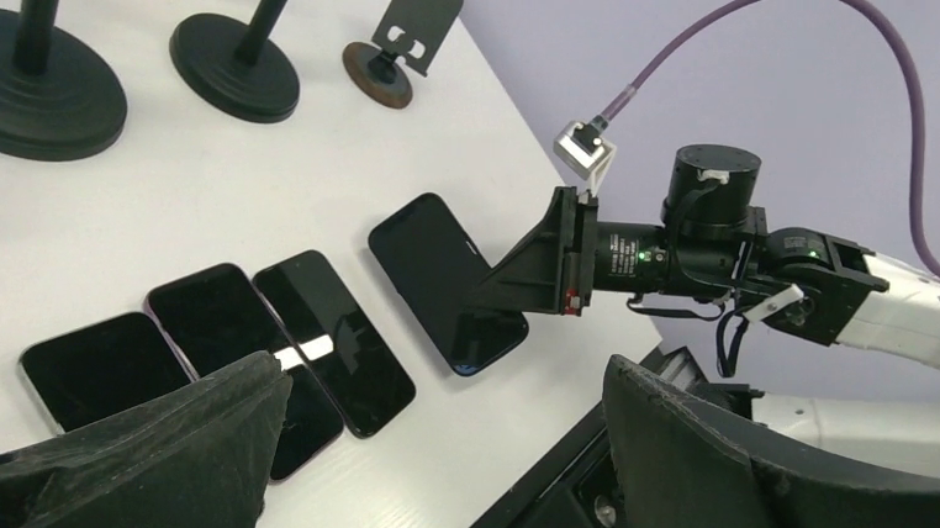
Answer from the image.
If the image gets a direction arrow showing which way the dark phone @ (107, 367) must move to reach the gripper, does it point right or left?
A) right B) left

A)

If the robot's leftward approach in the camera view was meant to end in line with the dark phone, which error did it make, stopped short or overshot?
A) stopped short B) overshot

A)

